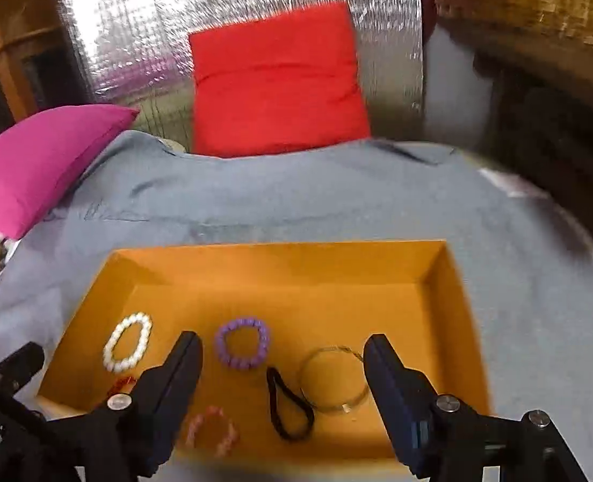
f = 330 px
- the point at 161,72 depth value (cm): 80
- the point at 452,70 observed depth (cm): 78
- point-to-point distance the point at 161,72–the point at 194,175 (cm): 47
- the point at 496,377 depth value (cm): 24
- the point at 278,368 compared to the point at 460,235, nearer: point at 278,368
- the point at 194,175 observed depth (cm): 58
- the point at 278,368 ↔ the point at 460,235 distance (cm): 27
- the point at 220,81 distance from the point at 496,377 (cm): 77
